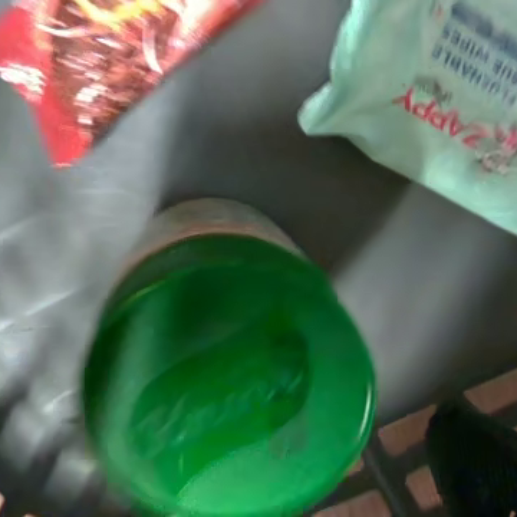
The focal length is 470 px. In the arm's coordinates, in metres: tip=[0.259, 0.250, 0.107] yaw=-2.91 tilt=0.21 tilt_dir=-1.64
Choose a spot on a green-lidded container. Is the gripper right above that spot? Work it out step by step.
Green-lidded container: at (229, 375)
Spot straight below the gripper: (196, 405)
Offset right in the image ≈ 0.007 m
Offset up in the image ≈ 0.007 m
Image right, in the arm's axes = (cos(yaw), sin(yaw)) = (cos(-2.91), sin(-2.91)) = (-0.973, -0.230)
Image up, in the arm's axes = (-sin(yaw), cos(yaw)) = (0.230, -0.973)
Move = offset right · image right + offset up · image up = 0.007 · (-0.973, -0.230) + 0.007 · (0.230, -0.973) = (-0.005, -0.008) m
Goal = tip + move = (0.259, 0.250) + (-0.005, -0.008) = (0.254, 0.242) m
Length of the move = √((-0.005)² + (-0.008)²) = 0.009 m
Lined up (within 0.02 m)? 0.009 < 0.02, so yes
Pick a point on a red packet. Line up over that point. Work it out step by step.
Red packet: at (98, 56)
Spot straight below the gripper: (196, 405)
Offset right in the image ≈ -0.027 m
Offset up in the image ≈ 0.080 m
Image right, in the arm's axes = (cos(yaw), sin(yaw)) = (cos(-2.91), sin(-2.91)) = (-0.973, -0.230)
Image up, in the arm's axes = (-sin(yaw), cos(yaw)) = (0.230, -0.973)
Move = offset right · image right + offset up · image up = -0.027 · (-0.973, -0.230) + 0.080 · (0.230, -0.973) = (0.045, -0.072) m
Goal = tip + move = (0.259, 0.250) + (0.045, -0.072) = (0.304, 0.178) m
Length of the move = √(0.045² + (-0.072)²) = 0.085 m
Lined up to begin with (within 0.02 m)? 0.085 ≥ 0.02, so no
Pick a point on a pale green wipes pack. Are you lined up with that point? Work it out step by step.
Pale green wipes pack: at (501, 131)
Spot straight below the gripper: (196, 405)
Offset right in the image ≈ 0.099 m
Offset up in the image ≈ 0.060 m
Image right, in the arm's axes = (cos(yaw), sin(yaw)) = (cos(-2.91), sin(-2.91)) = (-0.973, -0.230)
Image up, in the arm's axes = (-sin(yaw), cos(yaw)) = (0.230, -0.973)
Move = offset right · image right + offset up · image up = 0.099 · (-0.973, -0.230) + 0.060 · (0.230, -0.973) = (-0.083, -0.081) m
Goal = tip + move = (0.259, 0.250) + (-0.083, -0.081) = (0.176, 0.169) m
Length of the move = √((-0.083)² + (-0.081)²) = 0.116 m
Lined up (within 0.02 m)? 0.116 ≥ 0.02, so no
